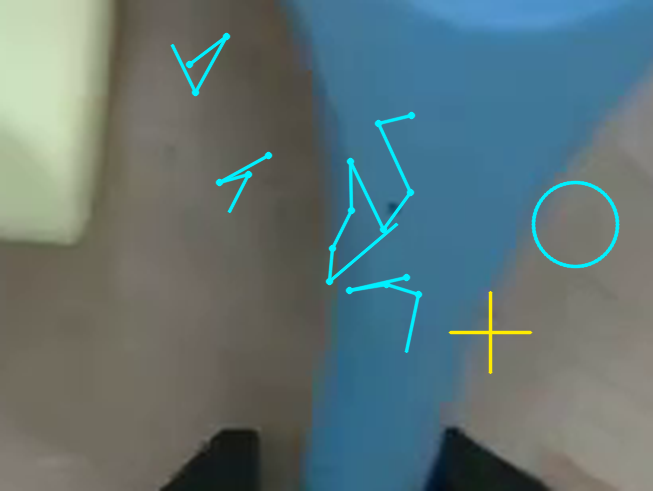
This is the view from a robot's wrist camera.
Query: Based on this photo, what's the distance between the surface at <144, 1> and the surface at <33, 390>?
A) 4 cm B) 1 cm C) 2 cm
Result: A)
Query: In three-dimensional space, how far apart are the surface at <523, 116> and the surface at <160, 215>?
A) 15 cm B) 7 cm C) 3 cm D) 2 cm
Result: C)
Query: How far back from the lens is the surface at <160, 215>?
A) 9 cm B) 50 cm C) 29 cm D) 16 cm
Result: A)
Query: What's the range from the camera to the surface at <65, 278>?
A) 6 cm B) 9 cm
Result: B)
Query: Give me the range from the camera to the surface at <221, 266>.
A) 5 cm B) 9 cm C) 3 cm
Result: B)
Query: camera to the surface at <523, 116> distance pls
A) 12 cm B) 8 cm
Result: B)
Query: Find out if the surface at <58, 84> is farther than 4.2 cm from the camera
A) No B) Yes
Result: B)
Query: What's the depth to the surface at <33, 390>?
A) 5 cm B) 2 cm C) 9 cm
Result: C)
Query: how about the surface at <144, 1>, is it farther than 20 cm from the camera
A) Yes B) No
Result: B)
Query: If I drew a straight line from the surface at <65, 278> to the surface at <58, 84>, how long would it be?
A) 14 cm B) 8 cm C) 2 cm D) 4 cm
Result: C)
